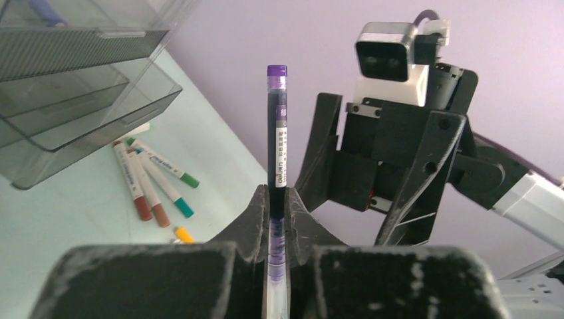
Q: What is the depth value of pixel (514,107) in cm?
A: About 58.5 cm
Q: how far the purple pen near (277,127) from pixel (91,189)
In cm, please.
A: About 29.4 cm
Q: Give me the depth of the purple pen near (277,127). In cm, please.
A: About 13.5 cm
Q: How far is it from pixel (222,87) over to pixel (370,218) in cm?
A: About 50.4 cm
